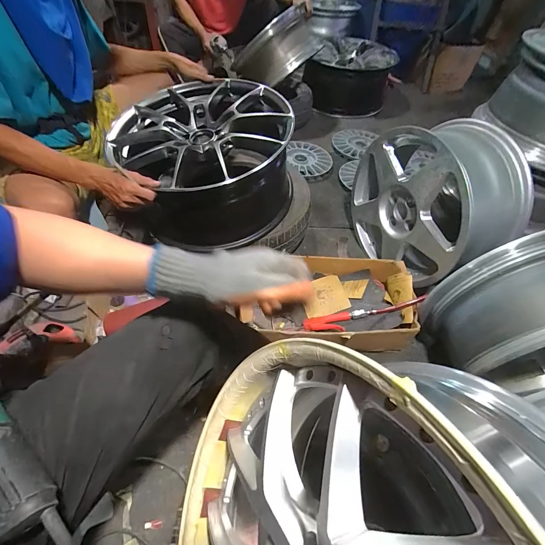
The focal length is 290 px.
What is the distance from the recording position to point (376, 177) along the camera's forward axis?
0.93 m

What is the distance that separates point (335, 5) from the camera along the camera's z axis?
70.40 inches

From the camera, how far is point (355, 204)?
102.2cm

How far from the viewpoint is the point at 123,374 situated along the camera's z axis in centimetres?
34.0

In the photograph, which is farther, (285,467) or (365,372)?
(285,467)

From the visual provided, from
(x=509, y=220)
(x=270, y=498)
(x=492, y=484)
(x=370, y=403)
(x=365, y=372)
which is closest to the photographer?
(x=492, y=484)

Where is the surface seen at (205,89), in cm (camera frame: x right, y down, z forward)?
(-20.9, -56.5, 88.4)

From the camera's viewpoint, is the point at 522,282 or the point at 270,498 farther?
the point at 522,282

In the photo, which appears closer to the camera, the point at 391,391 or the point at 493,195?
the point at 391,391

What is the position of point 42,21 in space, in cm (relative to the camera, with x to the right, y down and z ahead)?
(-47.8, -52.2, 58.3)

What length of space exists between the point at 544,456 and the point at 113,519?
0.71 meters

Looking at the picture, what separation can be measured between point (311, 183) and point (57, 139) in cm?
91.9

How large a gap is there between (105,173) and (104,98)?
1.366 feet

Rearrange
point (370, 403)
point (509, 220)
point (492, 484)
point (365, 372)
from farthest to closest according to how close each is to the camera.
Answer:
point (509, 220) > point (370, 403) > point (365, 372) > point (492, 484)

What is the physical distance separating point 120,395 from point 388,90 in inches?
95.92

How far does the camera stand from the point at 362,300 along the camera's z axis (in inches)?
33.67

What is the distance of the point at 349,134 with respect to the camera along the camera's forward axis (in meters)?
1.48

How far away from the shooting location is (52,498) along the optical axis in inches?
11.16

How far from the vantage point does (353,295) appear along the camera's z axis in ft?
2.81

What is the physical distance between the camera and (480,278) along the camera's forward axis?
2.020ft

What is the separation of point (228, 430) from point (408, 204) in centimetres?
74.8

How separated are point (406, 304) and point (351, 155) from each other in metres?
0.89

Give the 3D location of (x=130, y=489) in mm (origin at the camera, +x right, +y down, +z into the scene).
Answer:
(-294, 449, 579)
